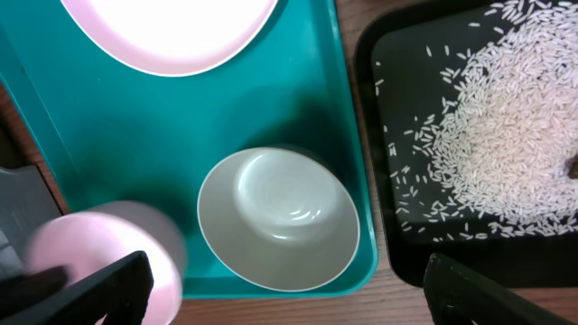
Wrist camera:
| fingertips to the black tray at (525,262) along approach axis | 10.0 centimetres |
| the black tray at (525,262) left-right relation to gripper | right |
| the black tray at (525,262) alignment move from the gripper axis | right 18.3 centimetres, then down 9.2 centimetres |
